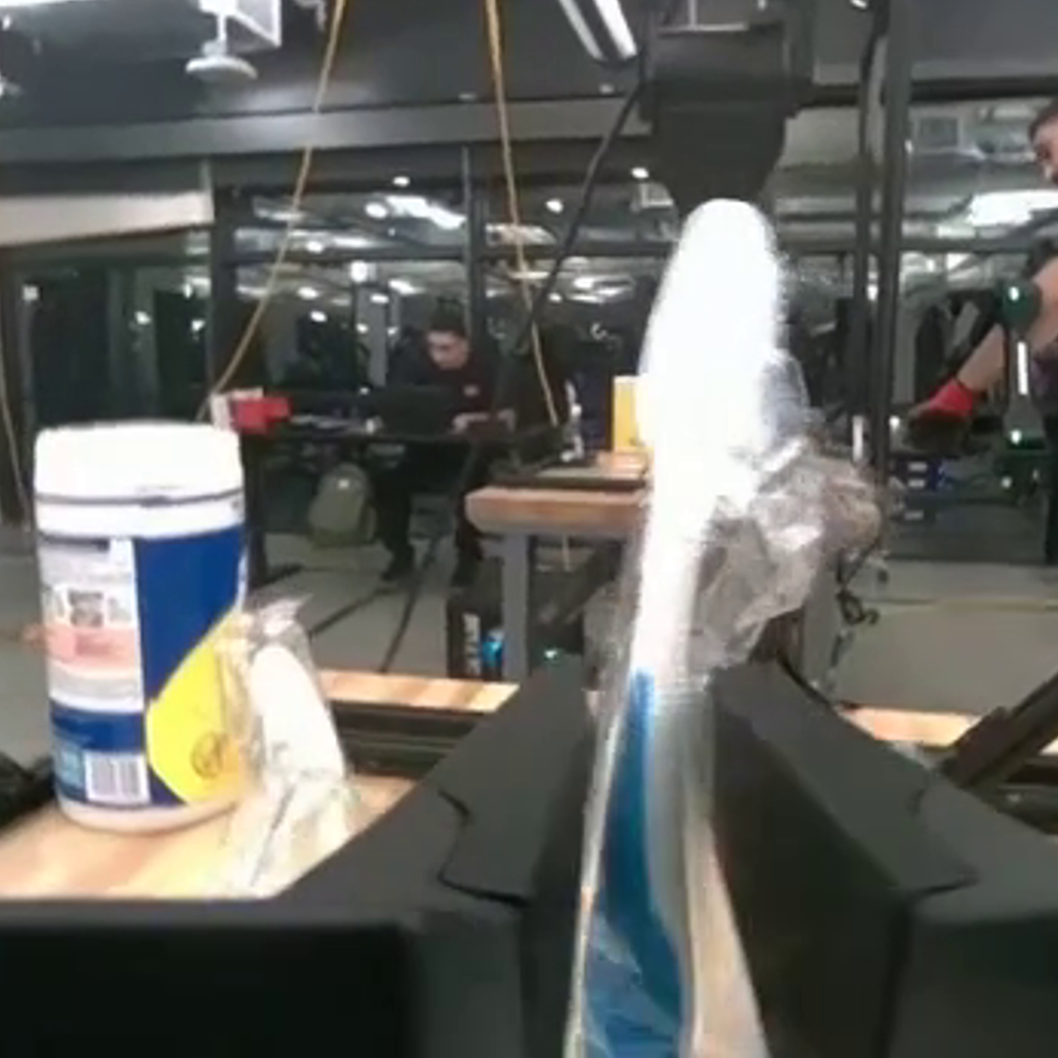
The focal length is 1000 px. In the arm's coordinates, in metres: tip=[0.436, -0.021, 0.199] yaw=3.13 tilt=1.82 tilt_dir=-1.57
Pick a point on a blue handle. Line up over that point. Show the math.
Blue handle: pixel (686, 570)
Going straight down, the gripper lands at: (654, 690)
Gap right in the picture ≈ 0.003 m
Gap up in the picture ≈ -0.003 m
Picture right, in the arm's axes = (cos(yaw), sin(yaw)) = (cos(3.13), sin(3.13)) = (-1.000, 0.012)
Picture up, in the arm's axes = (-sin(yaw), cos(yaw)) = (-0.012, -1.000)
Move = gap right × picture right + gap up × picture up = 0.003 × (-1.000, 0.012) + (-0.003) × (-0.012, -1.000) = (-0.003, 0.003) m
Goal = tip + move = (0.436, -0.021) + (-0.003, 0.003) = (0.433, -0.018) m
Distance to move = √((-0.003)² + 0.003²) = 0.004 m
Lined up before the move (within 0.02 m)? 0.004 < 0.02, so yes
